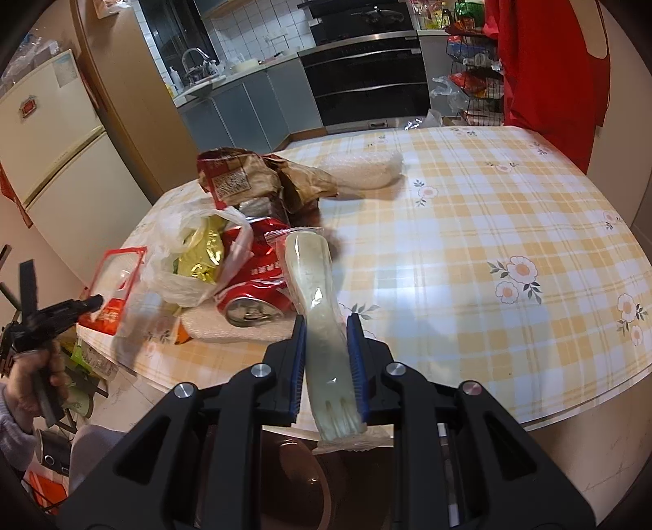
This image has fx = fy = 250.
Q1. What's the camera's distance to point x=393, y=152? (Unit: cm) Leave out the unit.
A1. 34

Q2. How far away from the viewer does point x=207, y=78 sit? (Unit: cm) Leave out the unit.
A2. 104

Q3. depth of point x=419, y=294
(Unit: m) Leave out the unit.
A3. 0.23

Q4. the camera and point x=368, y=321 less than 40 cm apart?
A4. yes

